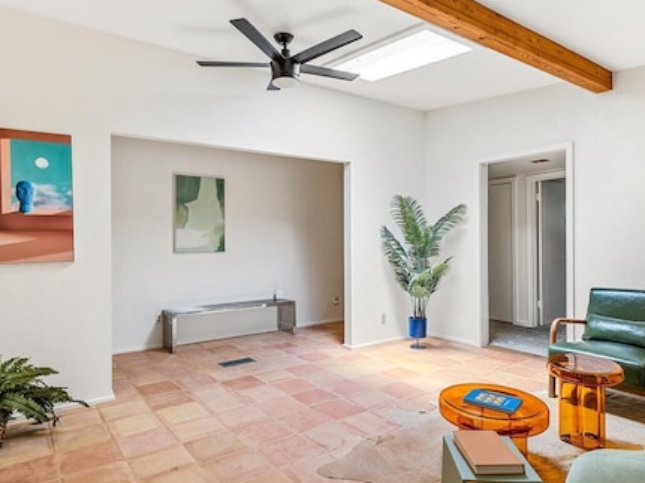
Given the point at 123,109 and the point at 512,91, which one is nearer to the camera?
the point at 123,109

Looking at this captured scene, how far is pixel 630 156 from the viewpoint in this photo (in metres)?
4.23

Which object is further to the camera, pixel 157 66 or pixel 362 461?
pixel 157 66

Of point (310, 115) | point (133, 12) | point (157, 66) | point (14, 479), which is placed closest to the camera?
point (14, 479)

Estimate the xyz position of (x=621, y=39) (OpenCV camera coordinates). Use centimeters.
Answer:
(243, -164, 359)

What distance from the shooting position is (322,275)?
6.84m

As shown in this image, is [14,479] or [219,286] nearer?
[14,479]

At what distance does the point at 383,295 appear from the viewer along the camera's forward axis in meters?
5.73

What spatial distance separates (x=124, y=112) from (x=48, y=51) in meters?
0.66

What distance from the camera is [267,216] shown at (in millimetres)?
6271

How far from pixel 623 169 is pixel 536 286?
2760 millimetres

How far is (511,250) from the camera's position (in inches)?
275

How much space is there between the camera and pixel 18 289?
10.9 feet

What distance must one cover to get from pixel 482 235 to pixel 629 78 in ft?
7.12

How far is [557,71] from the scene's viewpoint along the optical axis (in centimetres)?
383

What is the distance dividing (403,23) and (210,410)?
335cm

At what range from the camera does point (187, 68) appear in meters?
4.04

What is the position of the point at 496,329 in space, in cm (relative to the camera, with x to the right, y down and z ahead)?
(250, 127, 642)

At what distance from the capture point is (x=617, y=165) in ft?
14.2

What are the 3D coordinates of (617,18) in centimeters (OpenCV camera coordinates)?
(216, -163, 323)

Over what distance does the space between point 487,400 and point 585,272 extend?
2.79 m

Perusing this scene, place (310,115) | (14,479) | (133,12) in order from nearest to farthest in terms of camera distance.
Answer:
(14,479) → (133,12) → (310,115)

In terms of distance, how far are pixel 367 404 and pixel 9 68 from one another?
3.70m
